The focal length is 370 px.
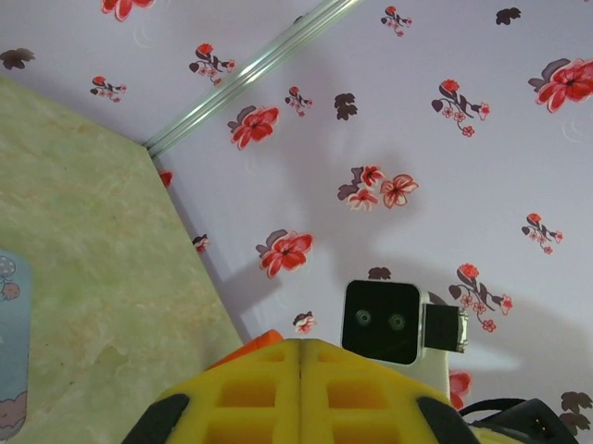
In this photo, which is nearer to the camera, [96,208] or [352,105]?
[96,208]

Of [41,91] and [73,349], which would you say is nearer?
[73,349]

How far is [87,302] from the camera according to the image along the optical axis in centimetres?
39.6

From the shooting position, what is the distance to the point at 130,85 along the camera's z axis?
0.656 meters

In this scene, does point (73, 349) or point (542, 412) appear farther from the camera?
point (73, 349)

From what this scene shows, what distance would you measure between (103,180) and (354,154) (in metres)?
0.442

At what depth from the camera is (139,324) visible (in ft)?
1.467

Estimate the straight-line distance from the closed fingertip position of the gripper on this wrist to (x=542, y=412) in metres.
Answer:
0.193

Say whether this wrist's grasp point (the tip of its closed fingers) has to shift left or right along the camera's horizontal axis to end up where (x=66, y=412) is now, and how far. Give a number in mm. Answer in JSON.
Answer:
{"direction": "left", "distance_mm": 198}

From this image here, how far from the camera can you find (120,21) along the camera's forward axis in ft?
1.803

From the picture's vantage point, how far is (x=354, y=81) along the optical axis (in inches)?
28.54

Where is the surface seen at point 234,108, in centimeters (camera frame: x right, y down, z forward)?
(-13.4, -24.6, 78.9)

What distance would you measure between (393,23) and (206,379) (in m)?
0.802

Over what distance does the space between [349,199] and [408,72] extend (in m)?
0.270

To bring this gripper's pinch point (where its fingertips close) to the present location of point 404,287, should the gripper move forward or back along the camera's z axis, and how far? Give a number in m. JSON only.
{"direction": "forward", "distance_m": 0.093}

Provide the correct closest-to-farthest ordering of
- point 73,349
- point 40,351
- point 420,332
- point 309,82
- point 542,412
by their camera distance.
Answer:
point 420,332 → point 542,412 → point 40,351 → point 73,349 → point 309,82

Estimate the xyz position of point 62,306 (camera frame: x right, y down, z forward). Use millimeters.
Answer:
(-237, 86, 365)

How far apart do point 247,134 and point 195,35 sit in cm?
21.1

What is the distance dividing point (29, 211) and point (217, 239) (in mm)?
387

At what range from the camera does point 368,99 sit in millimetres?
713

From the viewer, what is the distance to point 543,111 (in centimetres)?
62.5

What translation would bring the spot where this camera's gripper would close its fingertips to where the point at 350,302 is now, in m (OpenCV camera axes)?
(0.029, 0.015, 0.104)

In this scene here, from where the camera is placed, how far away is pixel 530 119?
2.063 feet

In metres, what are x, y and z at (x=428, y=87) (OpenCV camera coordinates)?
(0.250, -0.254, 0.684)

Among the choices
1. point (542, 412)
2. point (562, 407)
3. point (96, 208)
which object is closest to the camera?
point (542, 412)

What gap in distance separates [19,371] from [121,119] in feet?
1.945

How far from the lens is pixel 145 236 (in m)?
0.574
